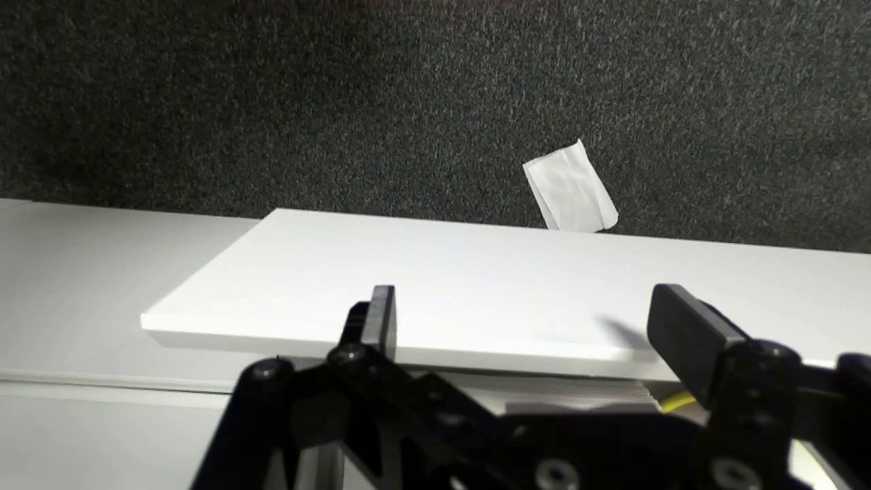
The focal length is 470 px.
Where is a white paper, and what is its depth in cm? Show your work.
Pixel: (569, 192)
Edge pixels: (539, 207), (601, 181)
Apparent size = sqrt((601 - 539)^2 + (207 - 181)^2) = 67 px
Real size ≈ 13.8 cm
Distance = focal length * real size / apparent size = 470 * 13.8 / 67 = 96.8 cm
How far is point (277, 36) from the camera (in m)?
0.91
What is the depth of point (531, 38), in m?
0.92
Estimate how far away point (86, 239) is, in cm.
71.5
